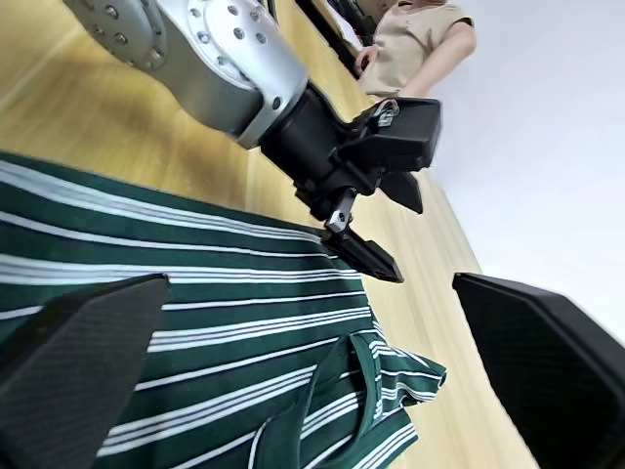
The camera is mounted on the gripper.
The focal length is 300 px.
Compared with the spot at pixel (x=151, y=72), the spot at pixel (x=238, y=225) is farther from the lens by 65 mm.
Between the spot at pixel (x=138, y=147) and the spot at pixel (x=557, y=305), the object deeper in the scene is the spot at pixel (x=138, y=147).
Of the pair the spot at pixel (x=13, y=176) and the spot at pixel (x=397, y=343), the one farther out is the spot at pixel (x=397, y=343).
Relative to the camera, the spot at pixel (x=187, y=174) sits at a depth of 227 mm.
